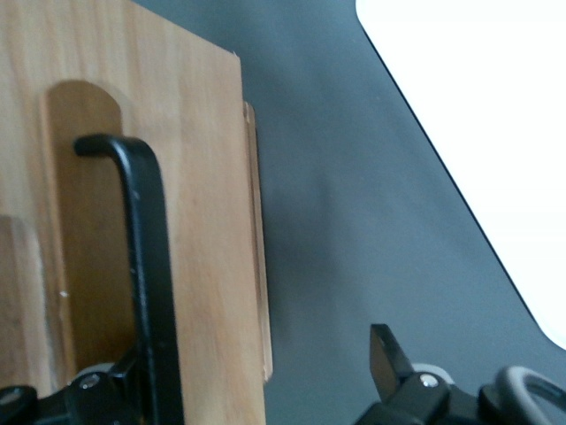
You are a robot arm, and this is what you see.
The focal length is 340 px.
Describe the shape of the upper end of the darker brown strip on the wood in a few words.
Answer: Rounded, like an arch
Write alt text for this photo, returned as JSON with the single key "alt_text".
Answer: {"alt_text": "Close-up of a light wooden piece with a black bar in front of it, beside a grey surface and a bright white area, with black gripper parts along the bottom edge."}
Report the depth value at pixel (110, 202). Tell me briefly.
Answer: Pixel (110, 202) is at a depth of 138mm.
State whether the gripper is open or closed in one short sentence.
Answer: The gripper is open.
